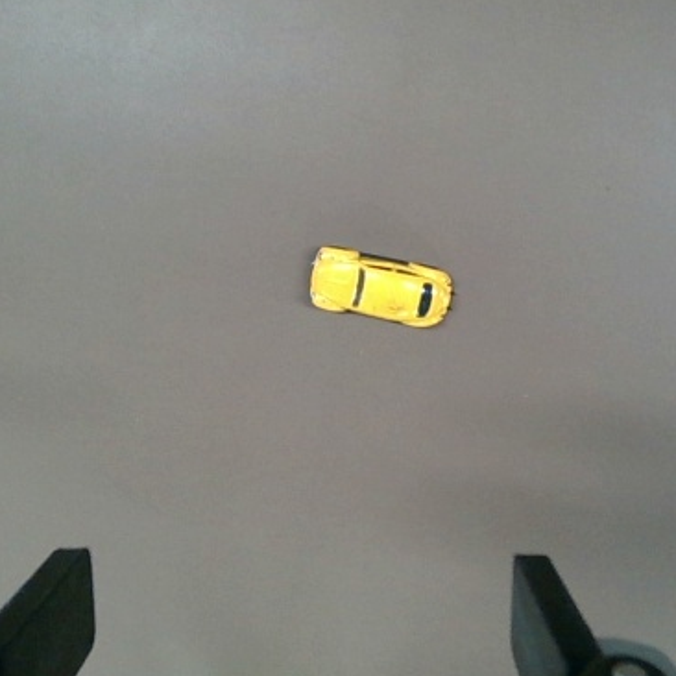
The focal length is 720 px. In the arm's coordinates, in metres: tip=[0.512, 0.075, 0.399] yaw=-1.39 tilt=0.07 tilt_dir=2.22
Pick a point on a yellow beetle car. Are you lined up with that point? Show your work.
Yellow beetle car: pixel (377, 287)
Spot straight below the gripper: (367, 314)
Error right in the picture ≈ 0.008 m
Error up in the picture ≈ 0.024 m
Picture right, in the arm's axes = (cos(yaw), sin(yaw)) = (cos(-1.39), sin(-1.39)) = (0.180, -0.984)
Picture up, in the arm's axes = (-sin(yaw), cos(yaw)) = (0.984, 0.180)
Move = error right × picture right + error up × picture up = 0.008 × (0.180, -0.984) + 0.024 × (0.984, 0.180) = (0.025, -0.004) m
New position = tip + move = (0.512, 0.075) + (0.025, -0.004) = (0.537, 0.071) m
Length of the move = √(0.025² + (-0.004)²) = 0.025 m
Lined up (within 0.02 m)? 0.025 ≥ 0.02, so no
